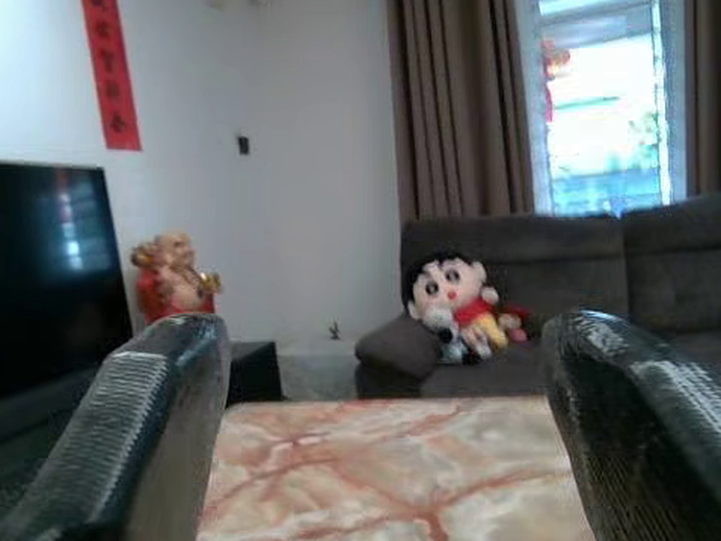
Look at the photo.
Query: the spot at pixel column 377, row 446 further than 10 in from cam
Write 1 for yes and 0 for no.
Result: 1
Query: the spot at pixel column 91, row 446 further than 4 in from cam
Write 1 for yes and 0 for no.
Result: 0
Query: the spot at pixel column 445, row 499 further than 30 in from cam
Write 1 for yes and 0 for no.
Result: 0
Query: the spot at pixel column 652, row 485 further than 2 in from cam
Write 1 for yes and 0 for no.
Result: 1
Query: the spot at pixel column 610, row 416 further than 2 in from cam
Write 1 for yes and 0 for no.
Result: 1
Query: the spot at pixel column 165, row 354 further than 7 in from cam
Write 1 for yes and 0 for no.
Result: 0
